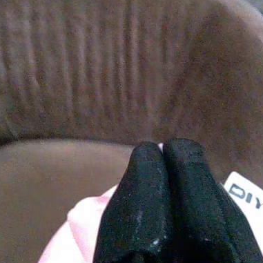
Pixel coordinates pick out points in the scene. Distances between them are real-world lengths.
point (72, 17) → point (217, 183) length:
52.3 cm
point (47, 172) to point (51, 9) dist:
31.2 cm
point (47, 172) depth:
57.8 cm
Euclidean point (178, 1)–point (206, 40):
8.7 cm
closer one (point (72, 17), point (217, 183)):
point (217, 183)
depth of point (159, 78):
55.5 cm
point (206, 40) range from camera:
50.4 cm
